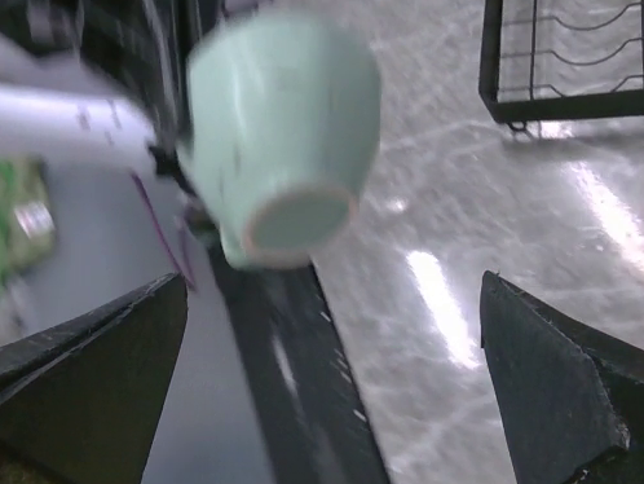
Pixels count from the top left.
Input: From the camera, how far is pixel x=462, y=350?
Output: Somewhere near 45.4 cm.
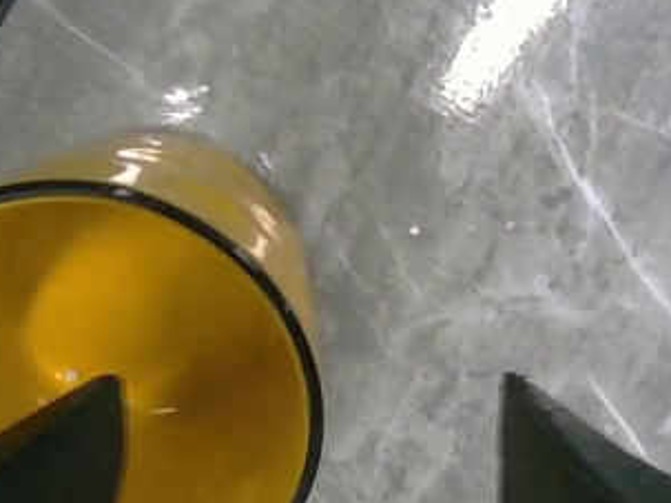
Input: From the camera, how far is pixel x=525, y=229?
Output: Somewhere near 23.8 cm.
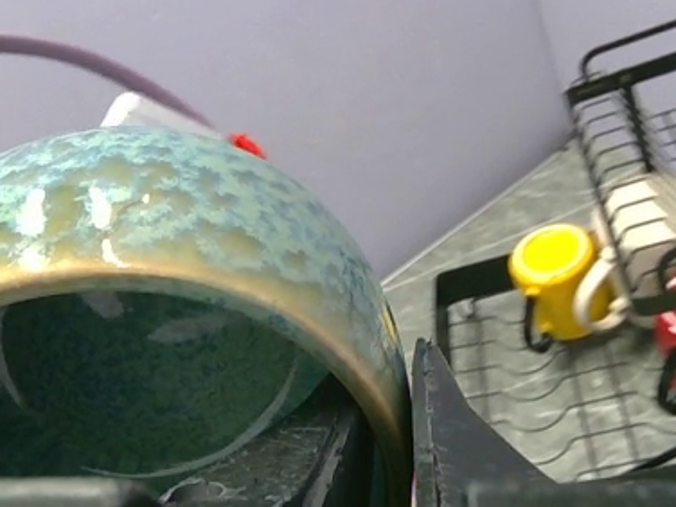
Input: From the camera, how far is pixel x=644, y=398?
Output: Somewhere near 61.6 cm.
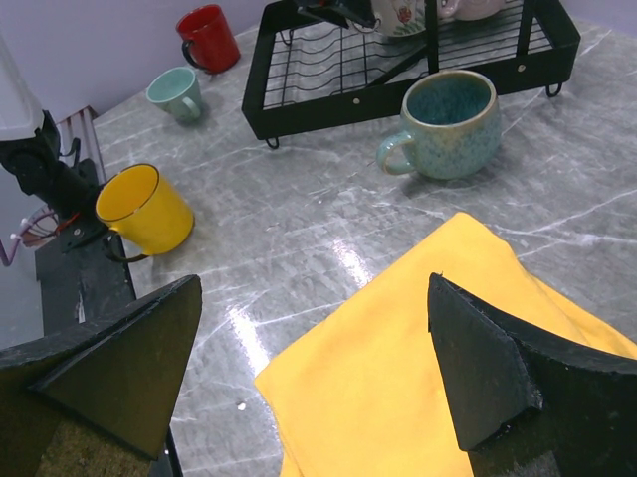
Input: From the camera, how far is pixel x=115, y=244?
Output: Somewhere near 54.4 cm.
